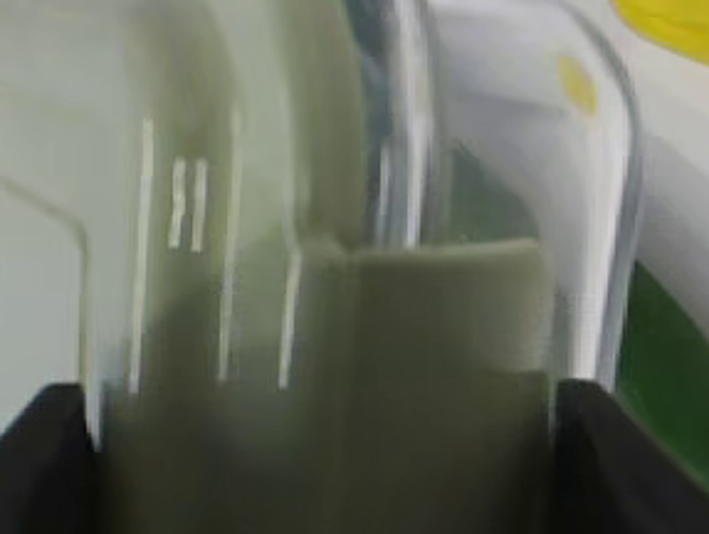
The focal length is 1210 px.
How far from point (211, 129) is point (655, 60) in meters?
0.26

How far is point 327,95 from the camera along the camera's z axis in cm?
9.4

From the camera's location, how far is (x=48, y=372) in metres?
0.13

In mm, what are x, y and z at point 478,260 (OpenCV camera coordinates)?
(10, -1, 98)

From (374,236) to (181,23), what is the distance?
0.03m

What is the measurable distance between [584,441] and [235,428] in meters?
0.03

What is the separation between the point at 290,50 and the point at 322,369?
25 mm

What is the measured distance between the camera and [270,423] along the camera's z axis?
9.8cm

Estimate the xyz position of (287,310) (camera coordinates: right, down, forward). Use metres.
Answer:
(-0.005, 0.003, 0.095)

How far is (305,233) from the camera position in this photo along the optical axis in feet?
0.31

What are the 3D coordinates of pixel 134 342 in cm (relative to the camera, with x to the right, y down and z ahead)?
(-1.9, 0.7, 10.7)

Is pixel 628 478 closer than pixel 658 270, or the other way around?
pixel 628 478

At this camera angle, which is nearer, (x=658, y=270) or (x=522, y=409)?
(x=522, y=409)

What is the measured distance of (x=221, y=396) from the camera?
102 millimetres

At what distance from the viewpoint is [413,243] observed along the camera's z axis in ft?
0.32

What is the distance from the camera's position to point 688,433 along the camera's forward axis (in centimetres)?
28.4

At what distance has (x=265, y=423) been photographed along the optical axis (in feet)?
0.32

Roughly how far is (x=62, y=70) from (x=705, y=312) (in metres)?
0.24

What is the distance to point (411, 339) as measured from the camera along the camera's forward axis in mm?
96
